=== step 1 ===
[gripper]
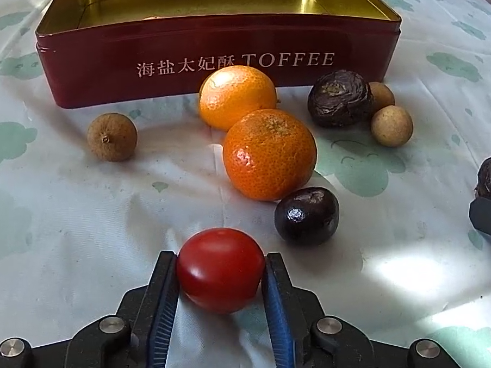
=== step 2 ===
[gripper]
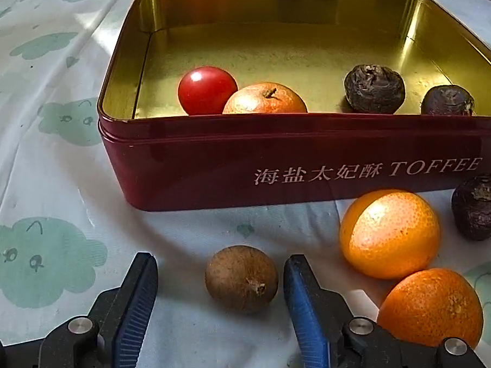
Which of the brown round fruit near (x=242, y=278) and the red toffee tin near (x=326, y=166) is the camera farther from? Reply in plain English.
The red toffee tin is the more distant one.
